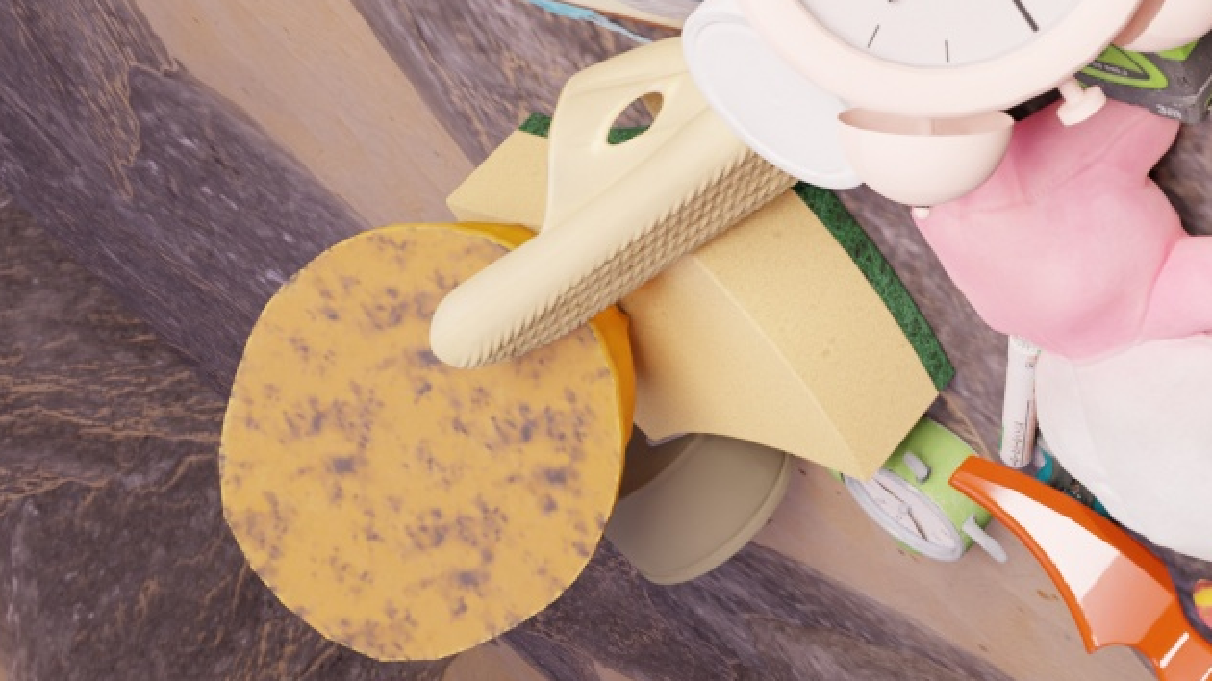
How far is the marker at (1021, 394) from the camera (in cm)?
82.6
